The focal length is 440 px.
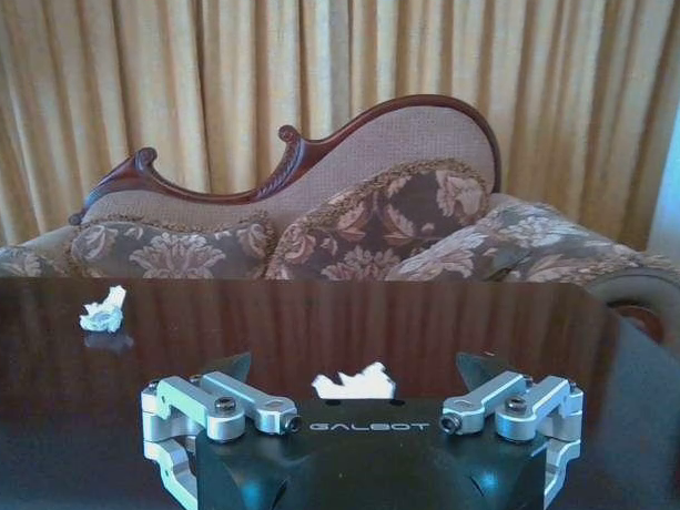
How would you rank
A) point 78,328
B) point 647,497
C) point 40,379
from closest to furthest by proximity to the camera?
point 647,497 < point 40,379 < point 78,328

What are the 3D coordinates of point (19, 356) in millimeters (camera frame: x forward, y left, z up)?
(377, 285, -91)

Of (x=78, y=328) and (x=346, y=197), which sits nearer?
(x=78, y=328)

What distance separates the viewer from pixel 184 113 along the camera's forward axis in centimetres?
211.1

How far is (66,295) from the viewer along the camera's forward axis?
19.79 inches

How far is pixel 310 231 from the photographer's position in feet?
4.769

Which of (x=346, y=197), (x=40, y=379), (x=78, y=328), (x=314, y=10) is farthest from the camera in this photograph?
(x=314, y=10)

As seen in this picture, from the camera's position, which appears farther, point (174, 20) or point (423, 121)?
point (174, 20)

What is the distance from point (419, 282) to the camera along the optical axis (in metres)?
0.542

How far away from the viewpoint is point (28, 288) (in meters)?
0.522

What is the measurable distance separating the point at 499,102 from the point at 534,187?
0.481 m

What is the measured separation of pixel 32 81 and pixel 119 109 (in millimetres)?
434

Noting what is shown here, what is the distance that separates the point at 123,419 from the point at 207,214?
55.71 inches

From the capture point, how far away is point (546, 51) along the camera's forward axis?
2.050m

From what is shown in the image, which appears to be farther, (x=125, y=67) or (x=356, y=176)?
(x=125, y=67)

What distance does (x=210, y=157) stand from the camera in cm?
218.3

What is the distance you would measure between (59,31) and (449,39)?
1.831 metres

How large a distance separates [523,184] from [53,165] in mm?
2420

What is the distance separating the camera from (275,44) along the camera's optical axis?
203.4 centimetres

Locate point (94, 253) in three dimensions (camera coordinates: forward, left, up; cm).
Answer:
(144.9, 83.0, 0.5)

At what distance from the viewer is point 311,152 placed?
1681mm

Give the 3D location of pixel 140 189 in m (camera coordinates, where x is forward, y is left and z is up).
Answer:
(1.676, 0.778, 0.257)

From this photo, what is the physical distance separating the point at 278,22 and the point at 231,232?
1.100 meters
